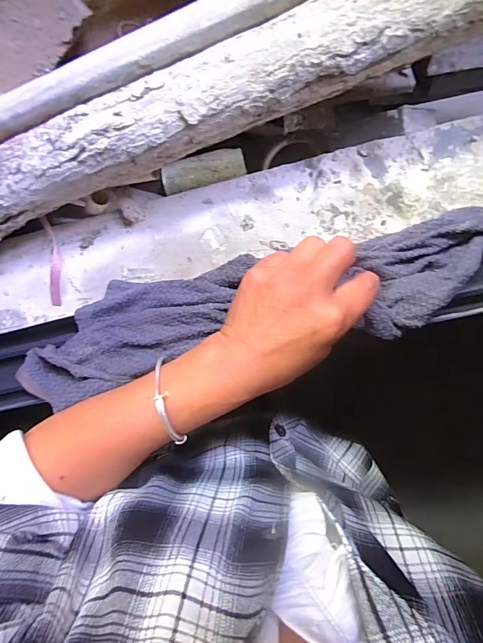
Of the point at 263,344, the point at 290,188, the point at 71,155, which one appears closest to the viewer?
the point at 263,344

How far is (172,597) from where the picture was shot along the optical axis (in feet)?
0.602

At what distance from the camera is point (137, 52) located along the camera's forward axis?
296 mm

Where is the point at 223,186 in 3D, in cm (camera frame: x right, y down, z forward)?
(-1.7, -13.1, 37.5)

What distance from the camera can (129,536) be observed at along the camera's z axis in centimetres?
22.6

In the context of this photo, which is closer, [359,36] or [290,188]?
[359,36]

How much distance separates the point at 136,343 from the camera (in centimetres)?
32.3

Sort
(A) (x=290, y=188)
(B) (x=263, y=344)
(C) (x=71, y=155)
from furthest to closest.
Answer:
(A) (x=290, y=188) > (C) (x=71, y=155) > (B) (x=263, y=344)

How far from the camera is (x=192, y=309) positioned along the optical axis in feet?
1.031

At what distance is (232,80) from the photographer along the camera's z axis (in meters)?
0.284

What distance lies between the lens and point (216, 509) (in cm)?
25.5

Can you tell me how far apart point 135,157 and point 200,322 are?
144 mm

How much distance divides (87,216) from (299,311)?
26.3 cm

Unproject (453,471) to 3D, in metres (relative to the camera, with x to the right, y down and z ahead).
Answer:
(0.352, 0.249, 0.614)

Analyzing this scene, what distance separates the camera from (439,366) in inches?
24.73

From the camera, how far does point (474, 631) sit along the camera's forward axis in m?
0.202

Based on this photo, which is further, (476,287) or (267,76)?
(476,287)

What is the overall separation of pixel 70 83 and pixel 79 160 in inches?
2.26

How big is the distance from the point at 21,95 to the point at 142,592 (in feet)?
1.192

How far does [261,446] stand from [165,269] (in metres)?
0.196

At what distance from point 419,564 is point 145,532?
0.177 m

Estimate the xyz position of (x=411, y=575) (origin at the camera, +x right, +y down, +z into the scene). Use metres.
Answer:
(0.109, 0.163, 0.236)

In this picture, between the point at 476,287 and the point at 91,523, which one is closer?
the point at 91,523
